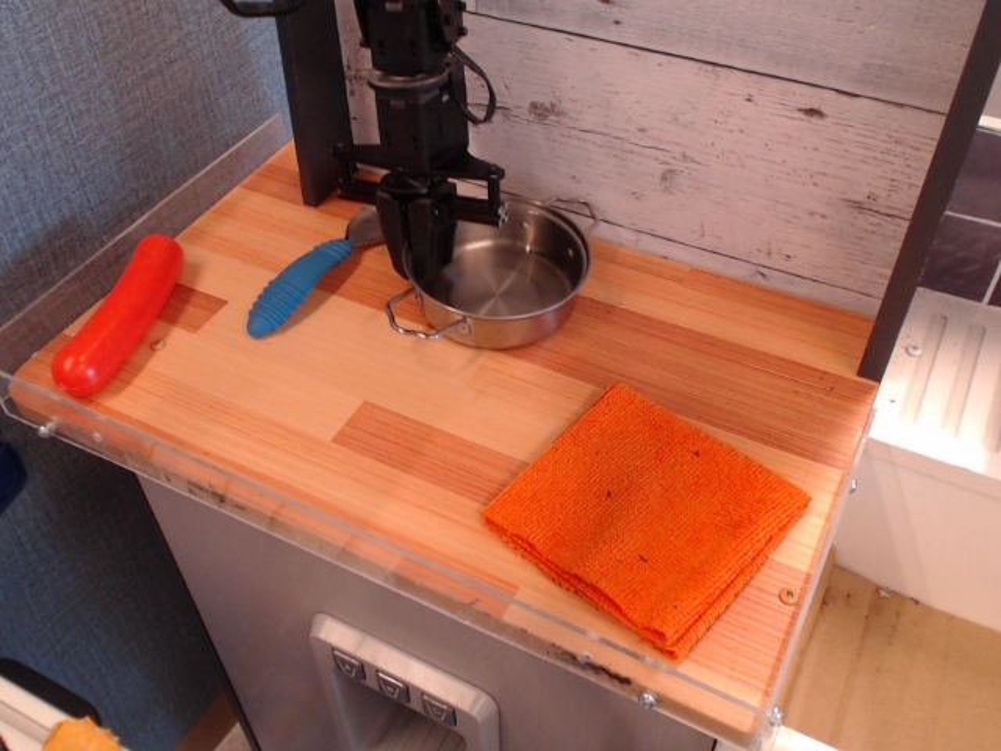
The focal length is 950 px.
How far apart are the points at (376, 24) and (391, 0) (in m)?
0.015
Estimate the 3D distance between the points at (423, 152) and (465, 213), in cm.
3.8
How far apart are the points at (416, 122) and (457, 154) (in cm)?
3.6
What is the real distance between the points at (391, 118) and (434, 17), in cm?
5.2
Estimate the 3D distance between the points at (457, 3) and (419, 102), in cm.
5.4
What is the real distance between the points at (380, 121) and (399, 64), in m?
0.033
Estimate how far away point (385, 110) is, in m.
0.479
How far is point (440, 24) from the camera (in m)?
0.453
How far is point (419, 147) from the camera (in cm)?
48.1
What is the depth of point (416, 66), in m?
0.461
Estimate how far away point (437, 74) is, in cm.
46.9
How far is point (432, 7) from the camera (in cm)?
45.9
